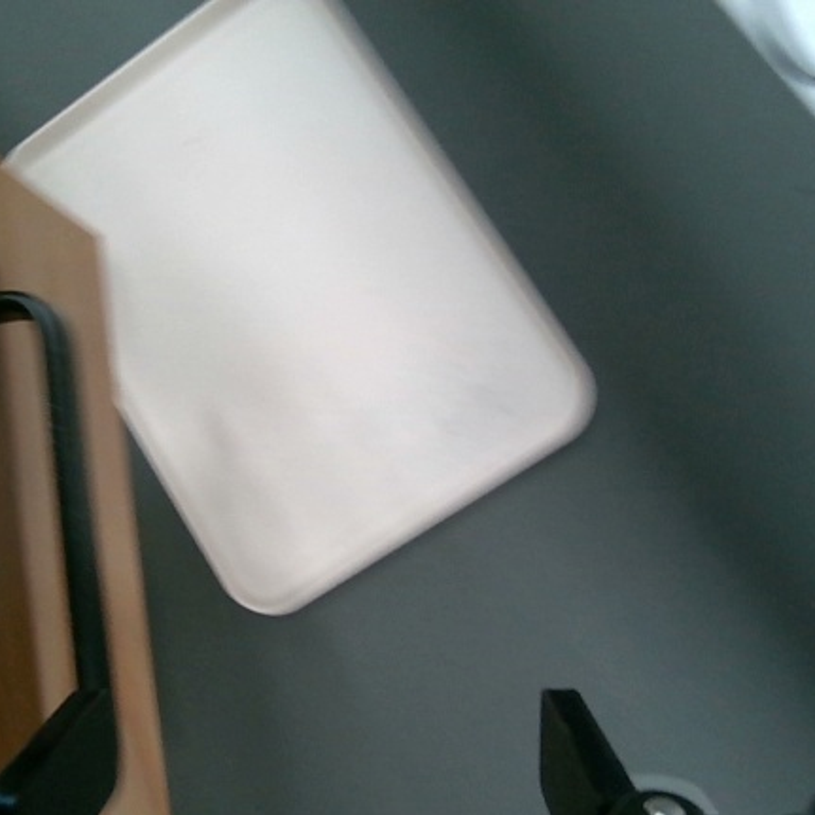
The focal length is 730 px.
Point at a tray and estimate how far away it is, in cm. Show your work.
Position in the image: (309, 312)
Endpoints: (141, 52), (434, 523)
Size in the image = sqrt((434 - 141)^2 + (523 - 52)^2) = 555 px
Actual size: about 39.7 cm
Distance from the camera = focal length * actual size / size in the image = 730 * 39.7 / 555 = 52.2 cm
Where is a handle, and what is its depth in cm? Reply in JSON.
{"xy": [69, 500], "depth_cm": 21.5}
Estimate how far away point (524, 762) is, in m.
0.464
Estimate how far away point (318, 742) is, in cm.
48.8
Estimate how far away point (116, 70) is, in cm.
52.6
